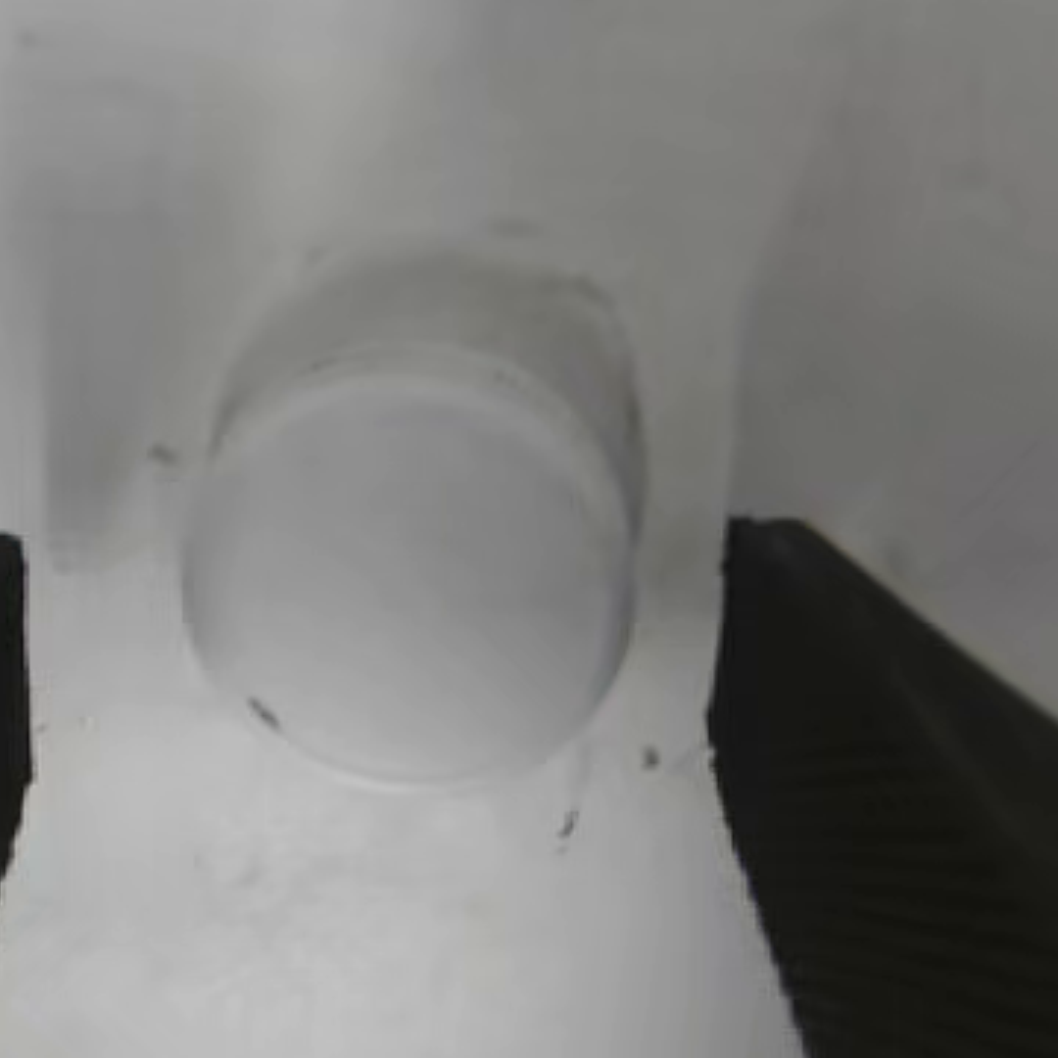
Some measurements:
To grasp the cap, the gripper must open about 4cm.
